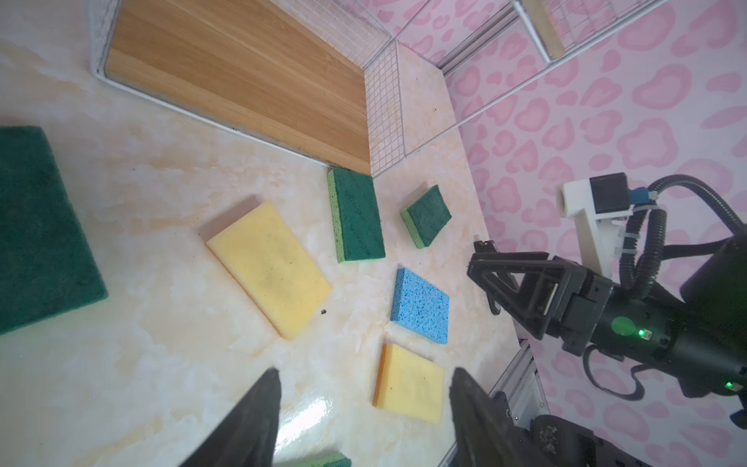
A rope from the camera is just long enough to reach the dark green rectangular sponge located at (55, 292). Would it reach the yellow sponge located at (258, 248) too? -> no
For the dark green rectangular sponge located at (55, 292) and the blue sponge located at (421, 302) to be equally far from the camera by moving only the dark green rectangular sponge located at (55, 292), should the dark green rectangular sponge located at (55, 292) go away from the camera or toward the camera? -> away from the camera
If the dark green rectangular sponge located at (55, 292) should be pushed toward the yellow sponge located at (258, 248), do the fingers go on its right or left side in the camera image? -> left
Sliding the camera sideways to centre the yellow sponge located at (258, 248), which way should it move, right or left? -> left
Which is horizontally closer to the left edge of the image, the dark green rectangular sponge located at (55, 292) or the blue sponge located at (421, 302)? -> the dark green rectangular sponge
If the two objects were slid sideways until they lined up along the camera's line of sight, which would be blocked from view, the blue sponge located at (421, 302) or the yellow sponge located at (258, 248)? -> the blue sponge
